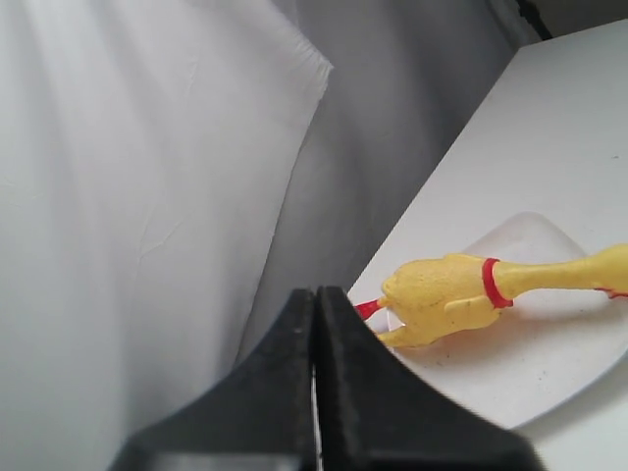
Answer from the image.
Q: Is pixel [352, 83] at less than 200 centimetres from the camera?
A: yes
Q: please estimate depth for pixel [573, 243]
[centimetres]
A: 51.7
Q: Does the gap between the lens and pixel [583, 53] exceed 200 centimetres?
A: no
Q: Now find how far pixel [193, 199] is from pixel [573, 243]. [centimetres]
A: 56.3
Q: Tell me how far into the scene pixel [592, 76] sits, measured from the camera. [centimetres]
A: 68.4
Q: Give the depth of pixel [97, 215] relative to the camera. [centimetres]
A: 74.7
